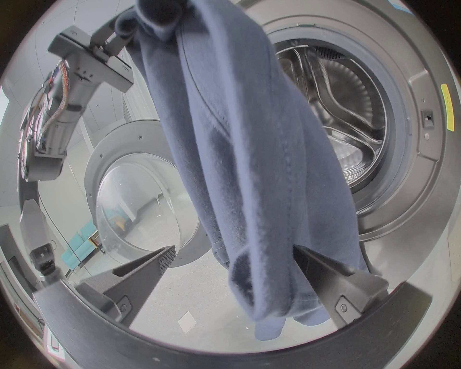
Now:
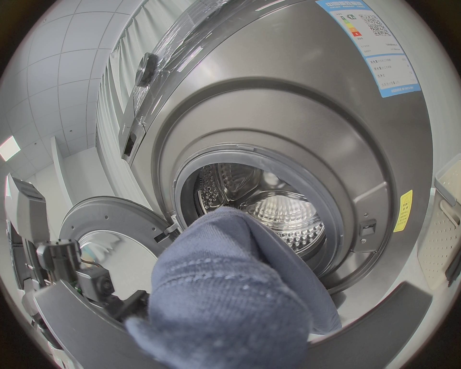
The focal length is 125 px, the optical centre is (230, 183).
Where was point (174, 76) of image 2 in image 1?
out of view
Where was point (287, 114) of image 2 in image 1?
out of view
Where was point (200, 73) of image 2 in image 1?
out of view
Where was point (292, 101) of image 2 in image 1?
out of view
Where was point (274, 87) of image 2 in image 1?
out of view
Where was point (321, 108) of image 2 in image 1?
out of view
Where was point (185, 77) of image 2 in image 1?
out of view
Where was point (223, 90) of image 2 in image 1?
out of view
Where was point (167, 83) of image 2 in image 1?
out of view
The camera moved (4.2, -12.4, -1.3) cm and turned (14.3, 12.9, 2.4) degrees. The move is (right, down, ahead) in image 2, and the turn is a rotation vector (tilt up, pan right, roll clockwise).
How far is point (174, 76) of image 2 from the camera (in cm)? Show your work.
Match in image 1: out of view, so can't triangulate
Depth ~ 12.3 cm
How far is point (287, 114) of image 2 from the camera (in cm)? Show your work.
Match in image 1: out of view, so can't triangulate
Depth ~ 10.1 cm
